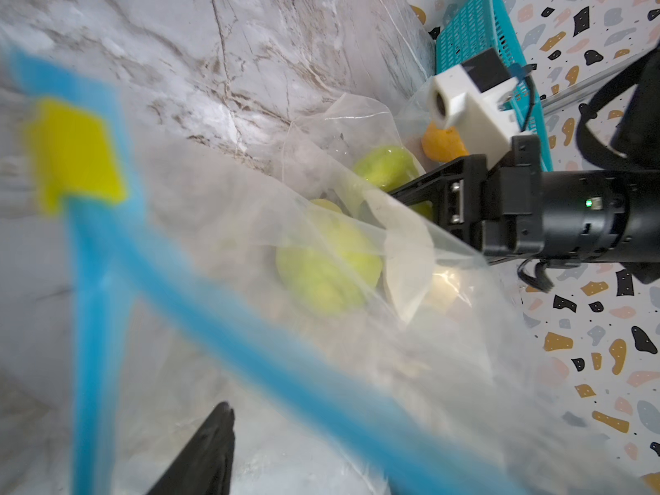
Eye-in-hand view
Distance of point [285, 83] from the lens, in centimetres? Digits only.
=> 24.7
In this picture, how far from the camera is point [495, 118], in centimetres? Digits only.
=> 19.9
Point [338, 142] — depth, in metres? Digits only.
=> 0.286
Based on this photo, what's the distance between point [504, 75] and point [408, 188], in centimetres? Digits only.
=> 9.2
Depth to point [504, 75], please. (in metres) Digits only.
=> 0.204
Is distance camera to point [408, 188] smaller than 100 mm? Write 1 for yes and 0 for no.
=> 0
